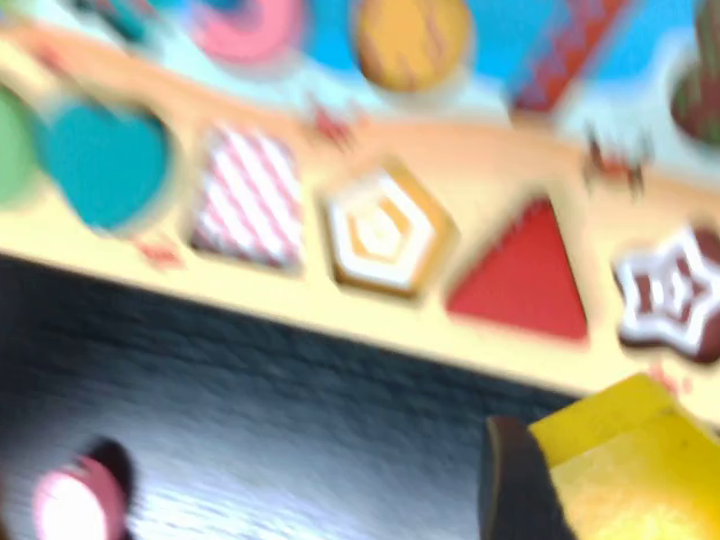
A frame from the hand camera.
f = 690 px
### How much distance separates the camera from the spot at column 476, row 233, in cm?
18.4 cm

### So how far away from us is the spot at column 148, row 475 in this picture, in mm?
223 mm

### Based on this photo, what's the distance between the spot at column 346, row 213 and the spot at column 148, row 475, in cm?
10.9 cm

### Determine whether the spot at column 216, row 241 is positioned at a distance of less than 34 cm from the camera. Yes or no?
yes

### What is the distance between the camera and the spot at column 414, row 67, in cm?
17.7 cm

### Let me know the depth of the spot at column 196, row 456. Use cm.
21.8 cm

